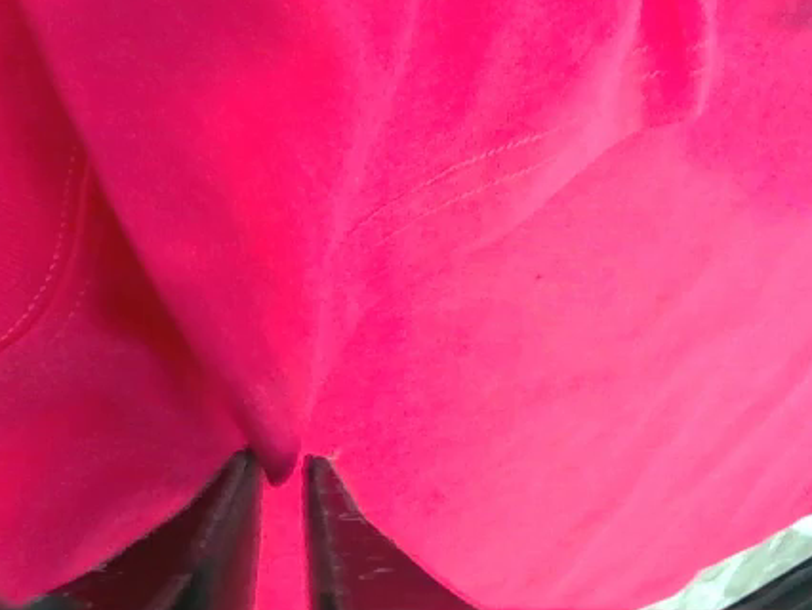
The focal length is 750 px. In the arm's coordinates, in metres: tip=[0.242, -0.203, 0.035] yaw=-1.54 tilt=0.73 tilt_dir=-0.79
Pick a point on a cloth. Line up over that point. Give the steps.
Cloth: at (517, 218)
Going straight down, the gripper lands at: (275, 465)
Offset right in the image: about 0.076 m
Offset up in the image: about 0.039 m
Image right, in the arm's axes = (cos(yaw), sin(yaw)) = (cos(-1.54), sin(-1.54)) = (0.031, -1.000)
Image up, in the arm's axes = (-sin(yaw), cos(yaw)) = (1.000, 0.031)
Move = offset right * image right + offset up * image up = 0.076 * (0.031, -1.000) + 0.039 * (1.000, 0.031) = (0.041, -0.075) m
New position = tip + move = (0.242, -0.203) + (0.041, -0.075) = (0.283, -0.278) m
Length of the move = sqrt(0.041^2 + (-0.075)^2) = 0.085 m
Lined up before moving (within 0.02 m)? 0.085 >= 0.02, so no
